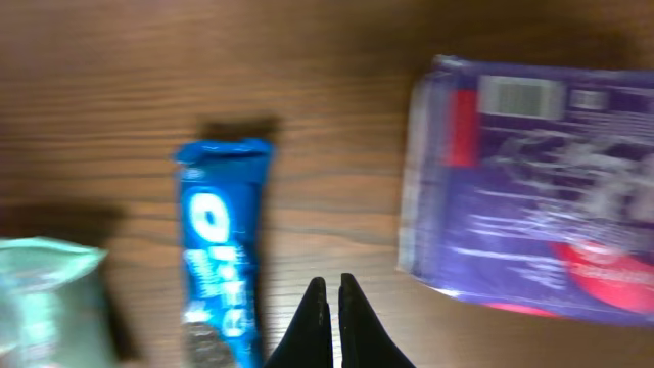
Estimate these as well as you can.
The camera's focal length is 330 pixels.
**Question:** Robot self-check: advance 14 centimeters in gripper direction; still short of the packet at 223,173? Answer yes or no.
**Answer:** No

**Question:** Robot self-check: advance 3.8 centimeters in gripper direction; still short of the pink-purple package at 527,230? Answer yes or no.
**Answer:** Yes

**Question:** You're trying to reach the packet at 223,173. Move left or right?
**Answer:** Left

**Question:** Operator question: is the pink-purple package at 527,230 on the right of the gripper? Answer yes or no.
**Answer:** Yes

